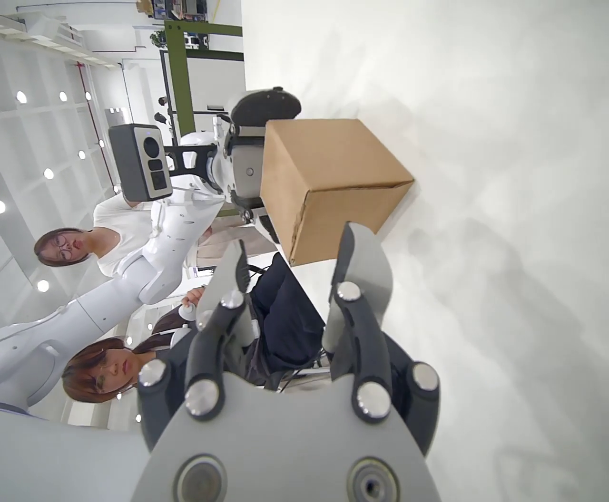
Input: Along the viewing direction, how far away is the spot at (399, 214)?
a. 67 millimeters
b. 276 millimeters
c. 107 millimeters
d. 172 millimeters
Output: d
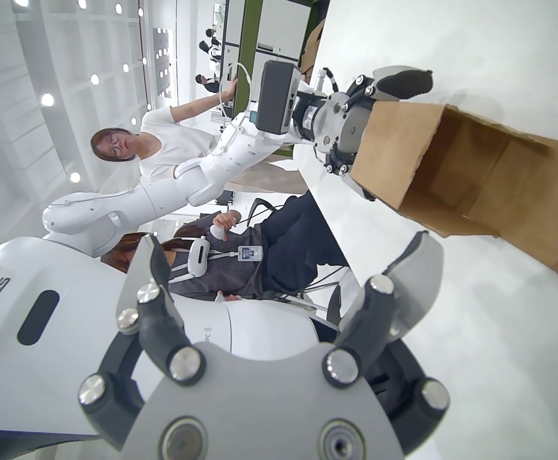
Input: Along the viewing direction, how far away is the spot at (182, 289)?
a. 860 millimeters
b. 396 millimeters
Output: a
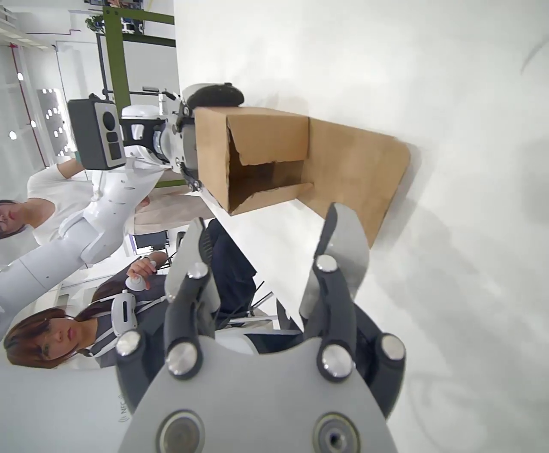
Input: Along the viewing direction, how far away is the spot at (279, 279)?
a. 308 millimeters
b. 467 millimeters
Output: a
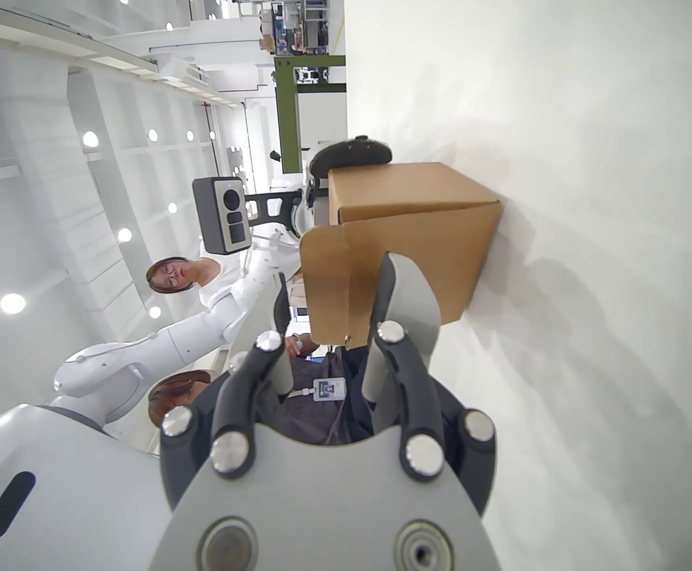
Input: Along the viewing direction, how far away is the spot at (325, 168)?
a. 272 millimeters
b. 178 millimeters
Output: b
